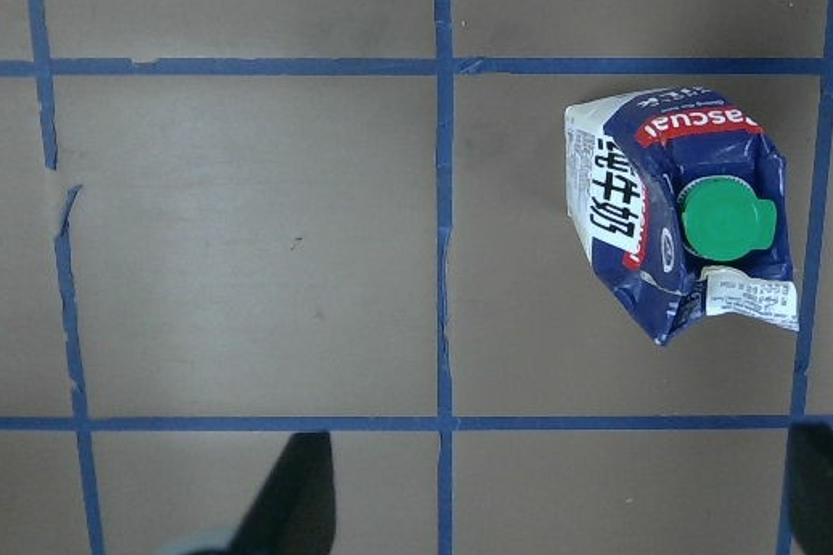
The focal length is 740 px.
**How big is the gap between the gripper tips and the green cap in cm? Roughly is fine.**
15

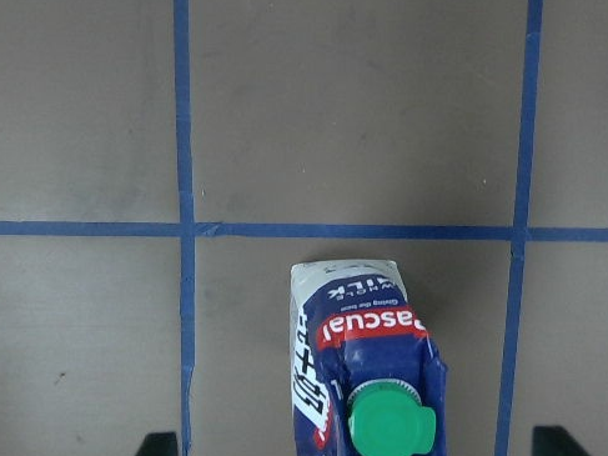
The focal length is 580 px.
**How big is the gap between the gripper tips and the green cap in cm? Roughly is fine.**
8

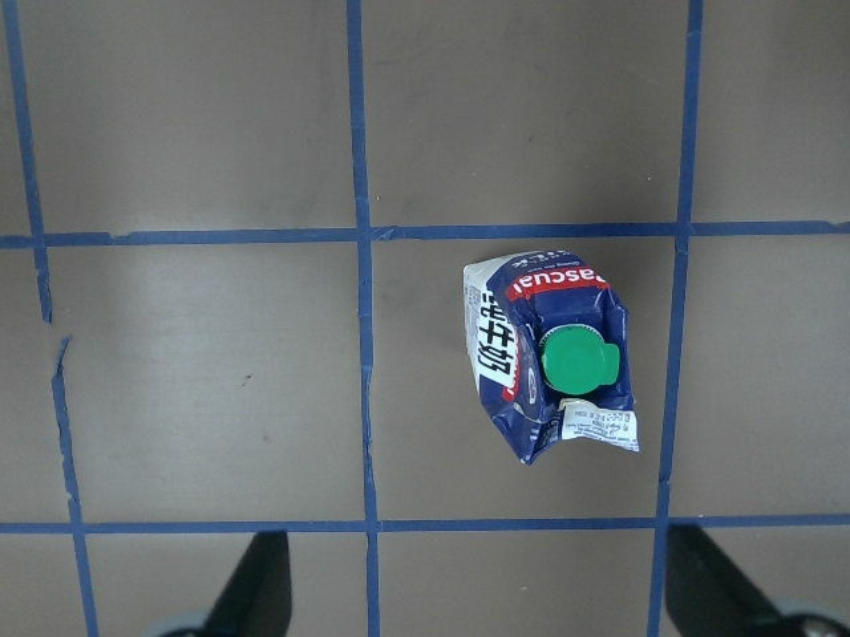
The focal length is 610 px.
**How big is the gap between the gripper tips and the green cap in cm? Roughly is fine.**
14

